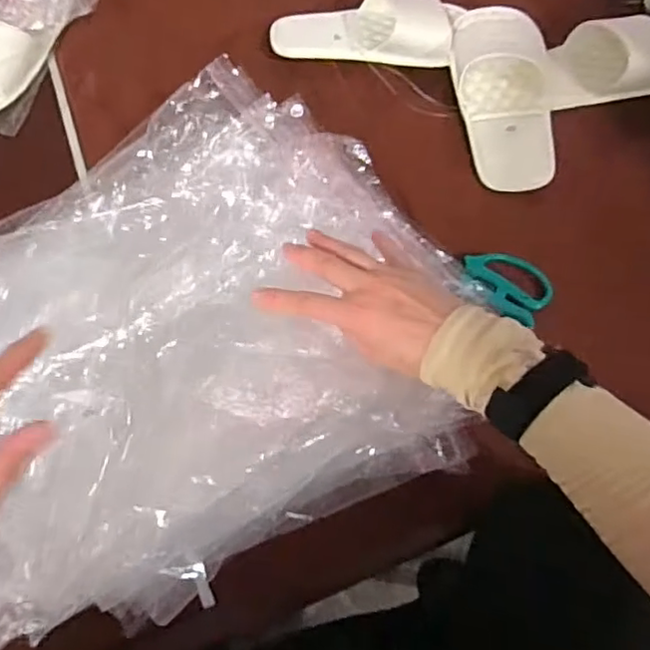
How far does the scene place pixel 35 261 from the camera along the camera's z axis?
482mm

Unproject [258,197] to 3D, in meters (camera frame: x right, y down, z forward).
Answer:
(-0.061, -0.112, 0.527)

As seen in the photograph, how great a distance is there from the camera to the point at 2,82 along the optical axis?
25.59 inches

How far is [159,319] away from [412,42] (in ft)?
1.421

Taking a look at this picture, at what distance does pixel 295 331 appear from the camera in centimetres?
52.8

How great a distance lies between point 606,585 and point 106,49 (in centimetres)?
70.4

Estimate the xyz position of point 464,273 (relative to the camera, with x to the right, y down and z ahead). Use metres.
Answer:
(0.125, -0.051, 0.588)

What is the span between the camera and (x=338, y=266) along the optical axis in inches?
18.37

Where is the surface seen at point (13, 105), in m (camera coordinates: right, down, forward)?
(-0.352, -0.248, 0.656)

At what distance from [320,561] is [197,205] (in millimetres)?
328

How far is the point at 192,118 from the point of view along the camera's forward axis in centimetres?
50.5

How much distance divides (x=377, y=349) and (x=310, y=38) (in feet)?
1.451

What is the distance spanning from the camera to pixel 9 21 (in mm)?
659

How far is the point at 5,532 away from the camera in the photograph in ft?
1.376

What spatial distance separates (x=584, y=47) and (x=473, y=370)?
1.627 feet

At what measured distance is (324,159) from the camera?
0.574 metres

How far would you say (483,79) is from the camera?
68.9 cm
